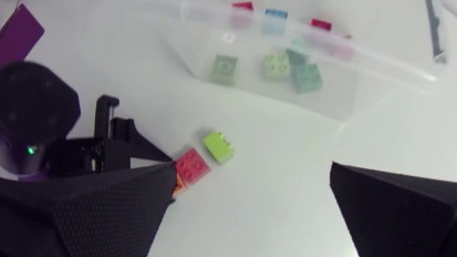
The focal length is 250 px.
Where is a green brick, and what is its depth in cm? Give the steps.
Position in the image: (218, 146)
Endpoints: (209, 134), (228, 159)
Apparent size = sqrt((228 - 209)^2 + (159 - 134)^2) = 31 px
Physical size ≈ 3.5 cm
Distance = focal length * physical size / apparent size = 250 * 3.5 / 31 = 28.2 cm
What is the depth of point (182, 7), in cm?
16.5
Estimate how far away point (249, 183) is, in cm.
29.3
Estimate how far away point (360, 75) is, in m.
0.20
